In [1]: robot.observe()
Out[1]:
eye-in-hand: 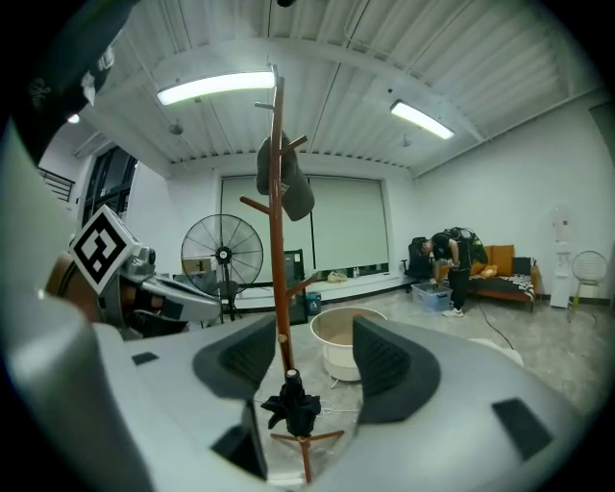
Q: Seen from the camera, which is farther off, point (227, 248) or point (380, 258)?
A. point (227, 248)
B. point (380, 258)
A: B
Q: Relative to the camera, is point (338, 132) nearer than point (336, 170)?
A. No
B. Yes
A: B
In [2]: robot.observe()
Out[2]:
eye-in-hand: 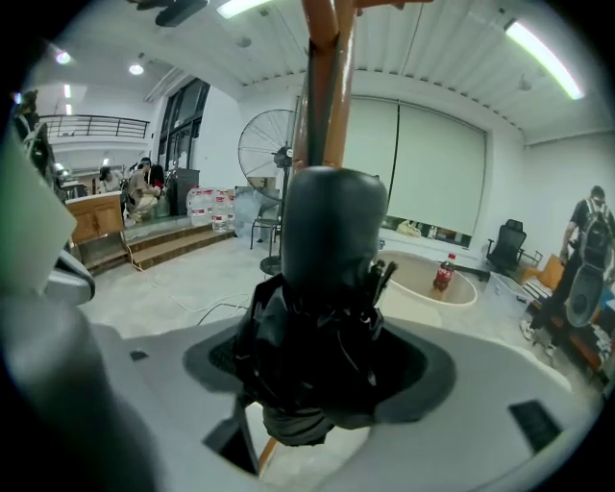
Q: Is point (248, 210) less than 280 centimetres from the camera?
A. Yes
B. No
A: A
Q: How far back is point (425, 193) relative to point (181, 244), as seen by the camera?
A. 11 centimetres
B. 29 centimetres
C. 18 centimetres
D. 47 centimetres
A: D
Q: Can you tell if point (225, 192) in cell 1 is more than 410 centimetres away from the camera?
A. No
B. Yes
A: A
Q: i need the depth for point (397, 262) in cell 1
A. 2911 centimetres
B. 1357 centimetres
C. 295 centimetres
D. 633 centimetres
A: C
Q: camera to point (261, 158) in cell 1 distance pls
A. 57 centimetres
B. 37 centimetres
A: B
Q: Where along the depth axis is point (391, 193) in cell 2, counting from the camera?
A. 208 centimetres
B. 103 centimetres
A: A
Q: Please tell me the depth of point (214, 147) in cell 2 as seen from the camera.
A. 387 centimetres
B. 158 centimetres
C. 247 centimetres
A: C
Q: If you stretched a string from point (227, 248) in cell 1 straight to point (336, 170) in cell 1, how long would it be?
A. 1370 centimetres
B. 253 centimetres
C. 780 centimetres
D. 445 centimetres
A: B
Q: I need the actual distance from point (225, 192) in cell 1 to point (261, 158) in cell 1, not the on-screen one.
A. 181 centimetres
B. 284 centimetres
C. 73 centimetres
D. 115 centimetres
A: B
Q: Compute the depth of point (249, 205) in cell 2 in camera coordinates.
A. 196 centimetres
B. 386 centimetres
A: A
